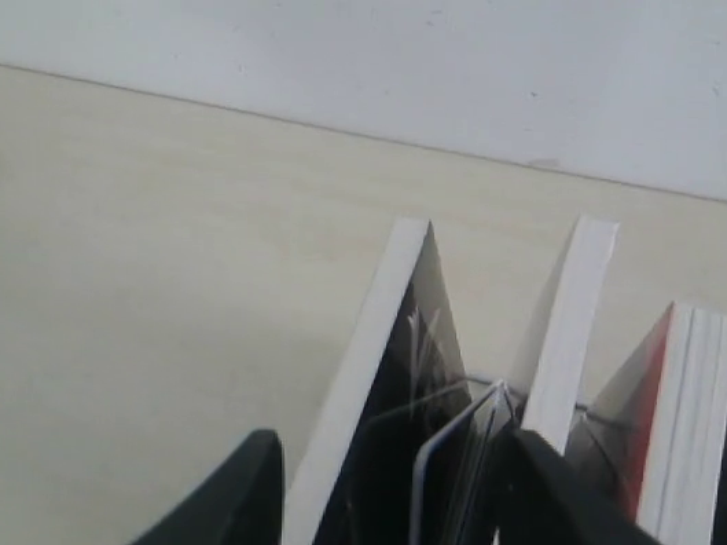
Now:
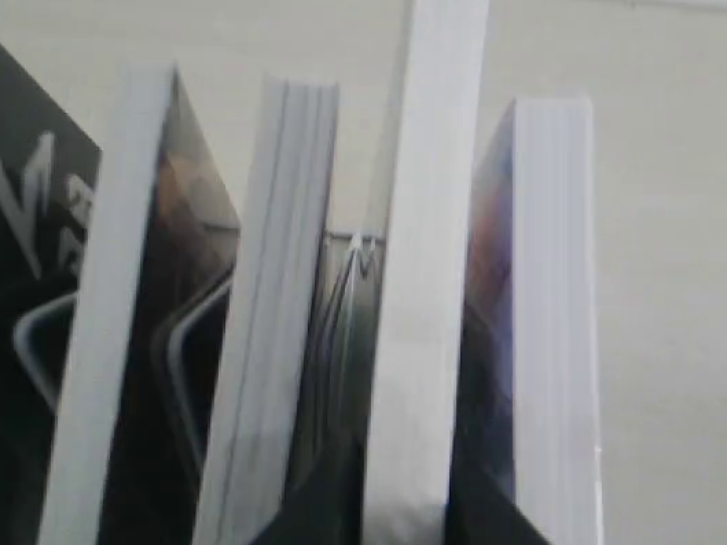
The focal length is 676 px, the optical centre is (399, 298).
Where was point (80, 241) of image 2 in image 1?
[433, 391]
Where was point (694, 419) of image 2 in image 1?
out of view
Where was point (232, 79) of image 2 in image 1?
[510, 254]
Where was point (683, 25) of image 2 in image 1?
out of view
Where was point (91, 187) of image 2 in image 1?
[446, 347]
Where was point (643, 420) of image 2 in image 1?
out of view
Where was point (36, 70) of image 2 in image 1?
[349, 229]
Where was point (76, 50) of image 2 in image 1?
[383, 216]
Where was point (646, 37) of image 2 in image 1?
out of view
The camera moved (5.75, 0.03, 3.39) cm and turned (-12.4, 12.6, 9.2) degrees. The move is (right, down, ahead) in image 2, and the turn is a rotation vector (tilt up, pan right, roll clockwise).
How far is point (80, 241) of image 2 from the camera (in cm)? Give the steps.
In image 1: (433, 391)
Lens distortion: small
Without the rotation = (433, 391) rotated by (12.4, -12.6, -9.2) degrees = (286, 250)
Shift in x = 286 - 80 = 206 px
Pixels from centre = 286 - 399 = -113 px
Depth = (focal length · move right - pixels from centre · move ahead) / shift = (676 · 5.75 - (-113) · 3.39) / 206 = (3887 - (-383.07)) / 206 = 4270.07 / 206 = 20.7 cm
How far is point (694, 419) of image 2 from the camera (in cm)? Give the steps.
In image 1: out of view, so can't triangulate
Estimated depth ≈ 35.0 cm
